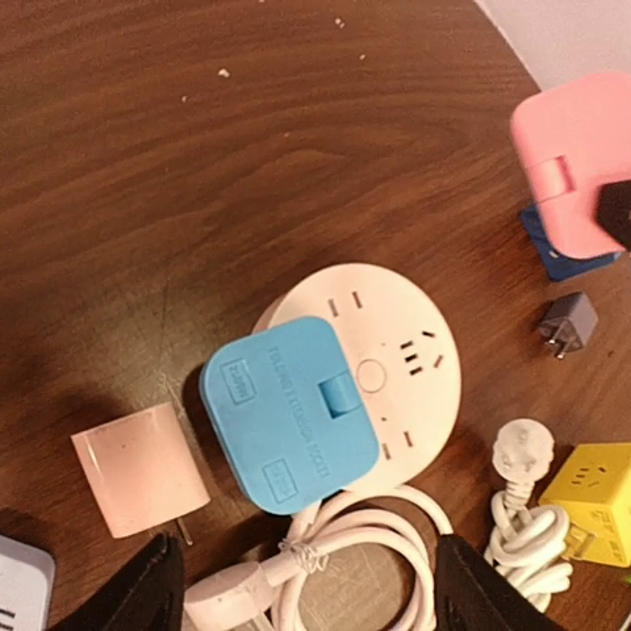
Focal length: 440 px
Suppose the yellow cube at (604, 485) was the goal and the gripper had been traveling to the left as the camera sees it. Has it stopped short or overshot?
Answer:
overshot
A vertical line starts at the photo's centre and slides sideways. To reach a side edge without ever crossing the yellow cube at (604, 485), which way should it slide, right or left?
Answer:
left
